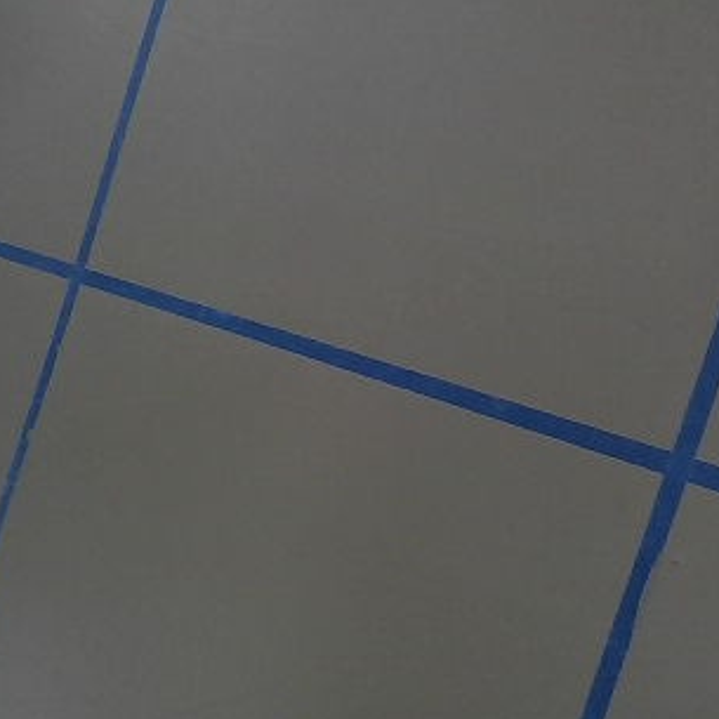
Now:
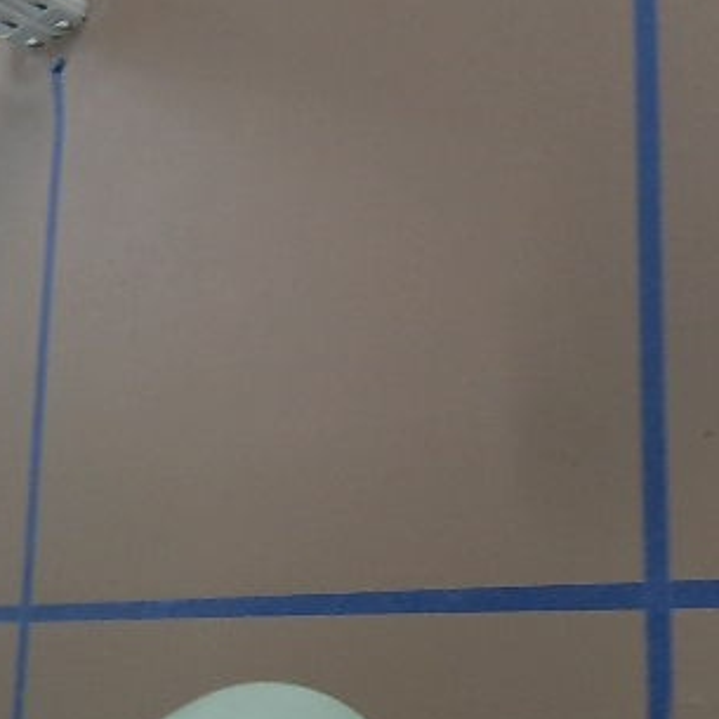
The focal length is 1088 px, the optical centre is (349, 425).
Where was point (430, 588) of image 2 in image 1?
[479, 389]
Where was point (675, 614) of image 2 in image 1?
[689, 487]
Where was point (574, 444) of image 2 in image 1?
[656, 313]
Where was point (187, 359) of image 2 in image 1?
[307, 92]
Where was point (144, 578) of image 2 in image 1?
[207, 284]
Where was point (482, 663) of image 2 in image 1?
[505, 468]
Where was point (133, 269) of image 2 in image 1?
out of view
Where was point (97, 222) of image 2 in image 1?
out of view
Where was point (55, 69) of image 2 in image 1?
out of view
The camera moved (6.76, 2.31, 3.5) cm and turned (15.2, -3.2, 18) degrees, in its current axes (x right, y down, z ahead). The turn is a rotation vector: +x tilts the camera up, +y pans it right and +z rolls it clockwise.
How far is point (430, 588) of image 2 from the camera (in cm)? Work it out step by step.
Match in image 1: (479, 389)
Lens distortion: small
Corrected for the turn = (479, 389) rotated by (-15.2, 3.2, -18) degrees = (572, 628)
Parallax in x = 572 - 430 = 142 px
Pixels from centre = 572 - 349 = 223 px
Depth = (focal length · move right - pixels from centre · move ahead) / parallax = (1088 · 6.76 - 223 · 3.5) / 142 = (7354.88 - 780.5) / 142 = 6574.38 / 142 = 46.3 cm
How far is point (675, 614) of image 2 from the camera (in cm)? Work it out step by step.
Match in image 1: (689, 487)
Lens distortion: small
Corrected for the turn = (689, 487) rotated by (-15.2, 3.2, -18) degrees = (820, 660)
Parallax in x = 820 - 675 = 145 px
Pixels from centre = 820 - 349 = 471 px
Depth = (focal length · move right - pixels from centre · move ahead) / parallax = (1088 · 6.76 - 471 · 3.5) / 145 = (7354.88 - 1648.5) / 145 = 5706.38 / 145 = 39.4 cm
